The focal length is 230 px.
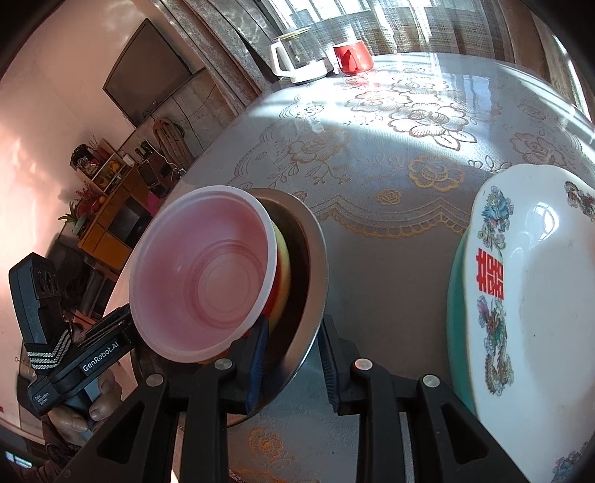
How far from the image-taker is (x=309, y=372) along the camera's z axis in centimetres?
13.4

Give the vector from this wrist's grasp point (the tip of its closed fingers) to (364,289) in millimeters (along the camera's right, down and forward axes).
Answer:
(47, -17, 18)

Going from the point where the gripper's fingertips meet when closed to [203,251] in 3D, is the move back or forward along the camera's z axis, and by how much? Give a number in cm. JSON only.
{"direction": "forward", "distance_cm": 3.9}

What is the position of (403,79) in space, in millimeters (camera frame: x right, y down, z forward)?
(220, -356, 307)

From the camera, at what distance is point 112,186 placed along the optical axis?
200.3cm

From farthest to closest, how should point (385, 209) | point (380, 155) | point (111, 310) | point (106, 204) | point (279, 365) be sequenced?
point (106, 204) > point (111, 310) > point (380, 155) > point (385, 209) > point (279, 365)

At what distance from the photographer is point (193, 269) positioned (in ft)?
0.548

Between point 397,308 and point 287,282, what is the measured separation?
0.234 feet

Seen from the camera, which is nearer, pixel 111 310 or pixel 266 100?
pixel 111 310

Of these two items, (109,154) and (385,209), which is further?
(109,154)

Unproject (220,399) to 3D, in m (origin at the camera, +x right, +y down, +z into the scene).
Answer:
(-0.023, 0.045, 0.060)

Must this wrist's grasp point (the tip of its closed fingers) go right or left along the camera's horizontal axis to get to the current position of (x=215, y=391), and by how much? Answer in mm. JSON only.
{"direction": "left", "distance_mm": 26}

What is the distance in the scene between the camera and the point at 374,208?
0.587 feet

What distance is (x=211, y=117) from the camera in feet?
4.305

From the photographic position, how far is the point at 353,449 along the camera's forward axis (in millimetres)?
95

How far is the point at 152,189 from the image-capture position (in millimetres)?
2043

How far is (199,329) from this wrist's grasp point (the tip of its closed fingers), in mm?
73

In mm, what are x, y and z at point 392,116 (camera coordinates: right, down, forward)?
(136, -194, 245)

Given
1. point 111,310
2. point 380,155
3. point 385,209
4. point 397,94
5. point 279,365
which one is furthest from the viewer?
point 111,310

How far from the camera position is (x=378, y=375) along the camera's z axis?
6.8cm

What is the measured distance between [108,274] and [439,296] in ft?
9.316

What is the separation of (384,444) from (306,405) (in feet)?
0.309

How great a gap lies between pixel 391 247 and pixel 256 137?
13.66 inches

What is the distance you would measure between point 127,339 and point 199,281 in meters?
0.075

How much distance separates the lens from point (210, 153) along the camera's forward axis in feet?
1.505

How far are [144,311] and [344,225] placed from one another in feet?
0.545

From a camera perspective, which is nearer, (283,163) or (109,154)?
(283,163)
